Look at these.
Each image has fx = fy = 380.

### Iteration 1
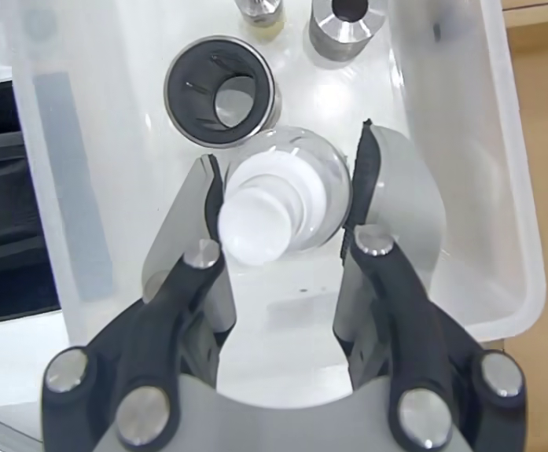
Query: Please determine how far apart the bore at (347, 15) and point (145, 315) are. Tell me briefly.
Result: It's about 162 mm.
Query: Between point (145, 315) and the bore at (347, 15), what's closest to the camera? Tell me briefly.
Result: That would be point (145, 315).
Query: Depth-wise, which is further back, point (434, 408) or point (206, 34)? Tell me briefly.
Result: Point (206, 34) is deeper.

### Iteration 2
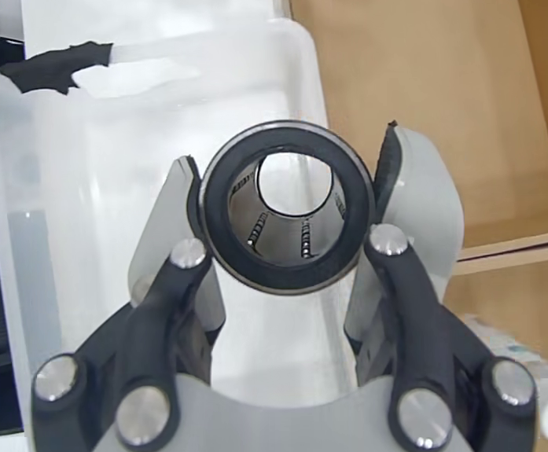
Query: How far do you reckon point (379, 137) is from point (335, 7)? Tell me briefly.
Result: 116 mm
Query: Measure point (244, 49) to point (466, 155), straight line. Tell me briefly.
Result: About 196 mm, straight-line.
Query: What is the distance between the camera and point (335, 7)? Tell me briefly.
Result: The camera is 283 mm from point (335, 7).
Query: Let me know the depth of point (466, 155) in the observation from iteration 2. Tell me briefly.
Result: The camera is 290 mm from point (466, 155) in the observation from iteration 2.
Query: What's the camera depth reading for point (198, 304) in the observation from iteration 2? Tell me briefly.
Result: 90 mm, roughly.
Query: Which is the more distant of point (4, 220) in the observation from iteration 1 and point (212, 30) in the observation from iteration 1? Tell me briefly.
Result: Point (4, 220) in the observation from iteration 1, it's more distant.
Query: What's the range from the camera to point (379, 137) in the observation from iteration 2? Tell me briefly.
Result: I'd estimate 292 mm.
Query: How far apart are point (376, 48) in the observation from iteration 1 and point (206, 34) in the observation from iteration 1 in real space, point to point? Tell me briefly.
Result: Looks like 109 mm.
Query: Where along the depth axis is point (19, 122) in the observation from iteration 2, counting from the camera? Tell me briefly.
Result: About 237 mm.
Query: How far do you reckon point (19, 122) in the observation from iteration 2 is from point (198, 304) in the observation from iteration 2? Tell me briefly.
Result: About 222 mm, straight-line.
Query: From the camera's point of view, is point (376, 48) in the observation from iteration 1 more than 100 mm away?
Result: Yes
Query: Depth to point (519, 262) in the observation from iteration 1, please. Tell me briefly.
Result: Close to 151 mm.
